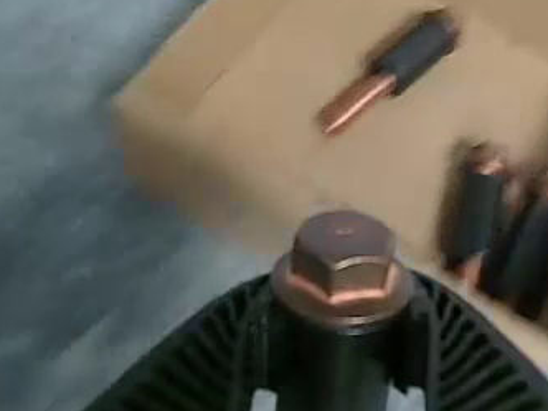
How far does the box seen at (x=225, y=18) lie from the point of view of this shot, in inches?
10.7
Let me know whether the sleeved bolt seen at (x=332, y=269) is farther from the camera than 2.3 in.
yes
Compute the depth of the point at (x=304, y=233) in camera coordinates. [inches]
4.6
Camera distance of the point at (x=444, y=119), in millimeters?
301
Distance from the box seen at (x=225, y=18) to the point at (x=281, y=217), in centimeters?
8.6
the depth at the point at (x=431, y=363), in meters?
0.103
